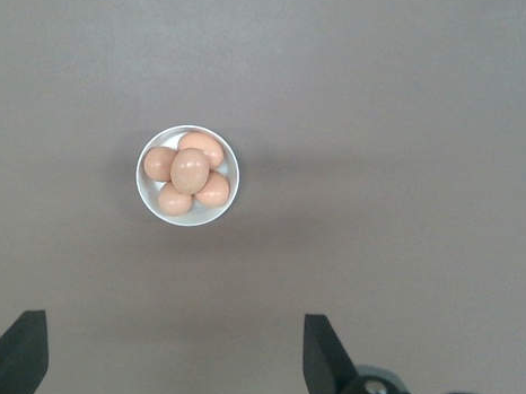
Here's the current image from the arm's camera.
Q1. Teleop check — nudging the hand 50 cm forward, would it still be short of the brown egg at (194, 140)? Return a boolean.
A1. False

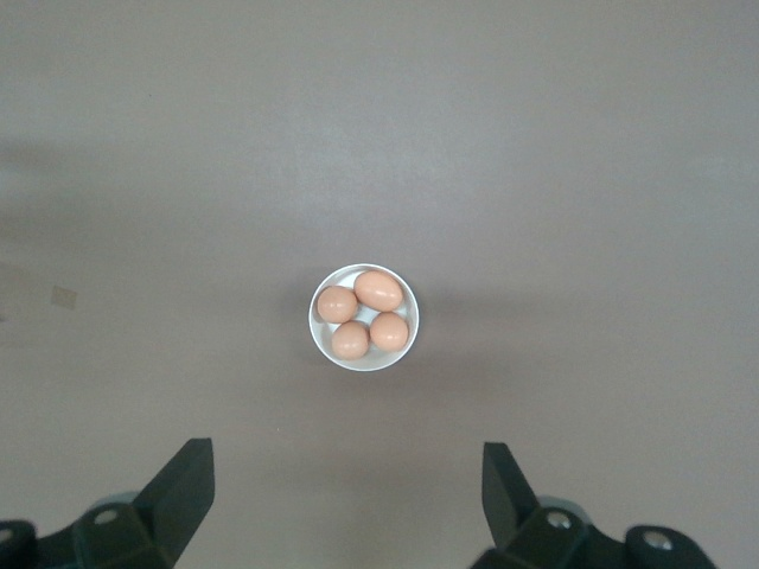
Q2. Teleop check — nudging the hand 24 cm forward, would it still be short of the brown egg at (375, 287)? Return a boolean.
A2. True

